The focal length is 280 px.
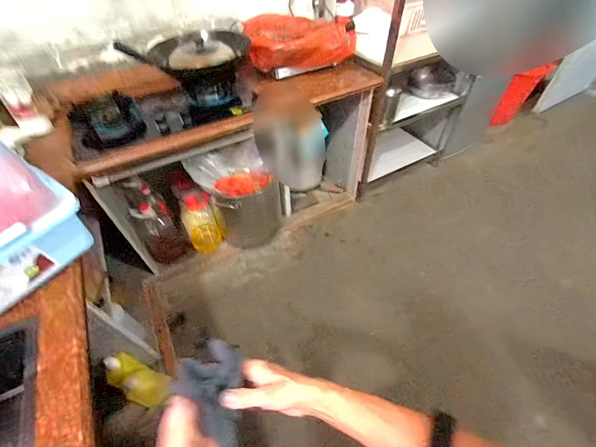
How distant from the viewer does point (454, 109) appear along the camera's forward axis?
1866 millimetres

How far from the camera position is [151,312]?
4.433ft

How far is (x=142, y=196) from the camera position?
4.293ft

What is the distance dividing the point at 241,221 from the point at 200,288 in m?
0.42

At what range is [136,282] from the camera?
1341mm

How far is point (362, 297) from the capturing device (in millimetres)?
1603

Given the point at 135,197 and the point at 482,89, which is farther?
the point at 482,89

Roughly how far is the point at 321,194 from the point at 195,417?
1554 millimetres

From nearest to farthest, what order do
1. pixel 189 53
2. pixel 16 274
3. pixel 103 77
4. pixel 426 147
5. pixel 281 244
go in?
1. pixel 16 274
2. pixel 189 53
3. pixel 103 77
4. pixel 281 244
5. pixel 426 147

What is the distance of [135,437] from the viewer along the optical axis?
1.682 feet

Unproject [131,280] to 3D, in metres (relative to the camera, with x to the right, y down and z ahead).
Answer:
(-0.784, 0.269, 1.331)

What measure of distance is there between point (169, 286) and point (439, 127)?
1978 mm

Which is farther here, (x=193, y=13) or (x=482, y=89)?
(x=482, y=89)

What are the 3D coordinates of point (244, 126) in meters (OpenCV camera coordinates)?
(-0.262, -0.471, 1.378)

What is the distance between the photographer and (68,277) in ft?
2.06

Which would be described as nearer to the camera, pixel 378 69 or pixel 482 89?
pixel 378 69

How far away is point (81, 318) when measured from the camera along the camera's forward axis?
59.0 cm

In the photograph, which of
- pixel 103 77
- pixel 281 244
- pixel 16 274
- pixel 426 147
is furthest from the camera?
pixel 426 147

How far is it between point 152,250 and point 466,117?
6.734ft

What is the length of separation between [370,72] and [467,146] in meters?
1.05

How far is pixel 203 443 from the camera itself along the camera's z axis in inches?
12.77

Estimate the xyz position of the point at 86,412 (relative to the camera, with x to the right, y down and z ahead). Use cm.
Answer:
(-35.7, 31.9, 47.3)

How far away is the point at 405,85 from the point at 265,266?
142.8 cm
